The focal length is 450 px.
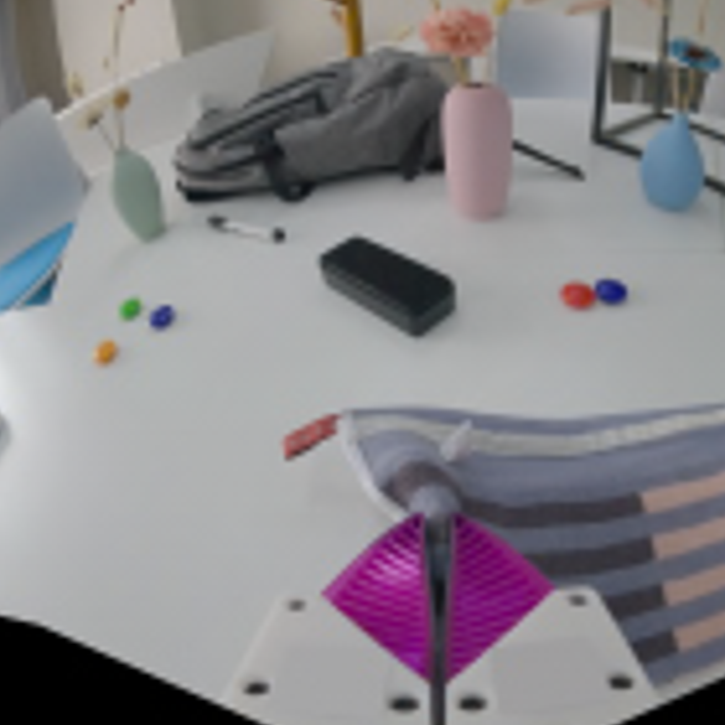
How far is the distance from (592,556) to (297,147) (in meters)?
0.567

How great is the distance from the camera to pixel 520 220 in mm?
479

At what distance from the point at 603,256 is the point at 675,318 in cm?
11.0

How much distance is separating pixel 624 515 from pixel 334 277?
0.308 metres

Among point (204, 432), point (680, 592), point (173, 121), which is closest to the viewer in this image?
point (680, 592)

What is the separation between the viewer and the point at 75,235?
28.71 inches

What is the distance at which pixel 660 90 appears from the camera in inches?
26.24

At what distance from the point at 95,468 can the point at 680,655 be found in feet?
1.394

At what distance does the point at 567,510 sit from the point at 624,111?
0.939m

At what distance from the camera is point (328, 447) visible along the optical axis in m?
0.306

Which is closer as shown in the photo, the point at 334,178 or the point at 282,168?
the point at 282,168

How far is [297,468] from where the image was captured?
299mm

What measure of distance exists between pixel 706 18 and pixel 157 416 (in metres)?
3.053

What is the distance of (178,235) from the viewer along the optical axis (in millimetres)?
599

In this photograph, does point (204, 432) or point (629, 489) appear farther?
point (204, 432)

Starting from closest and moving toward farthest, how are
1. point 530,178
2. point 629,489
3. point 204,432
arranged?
1. point 629,489
2. point 204,432
3. point 530,178

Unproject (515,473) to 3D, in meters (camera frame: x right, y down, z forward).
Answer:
(0.090, 0.068, 0.257)

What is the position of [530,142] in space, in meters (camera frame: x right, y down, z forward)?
(0.268, -0.368, 0.652)

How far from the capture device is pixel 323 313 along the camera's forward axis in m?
0.412

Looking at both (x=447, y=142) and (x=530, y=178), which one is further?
(x=530, y=178)

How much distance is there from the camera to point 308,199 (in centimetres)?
59.7

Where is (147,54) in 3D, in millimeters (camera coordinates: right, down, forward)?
(-1309, -1666, 1859)

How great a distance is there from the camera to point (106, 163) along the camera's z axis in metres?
1.455
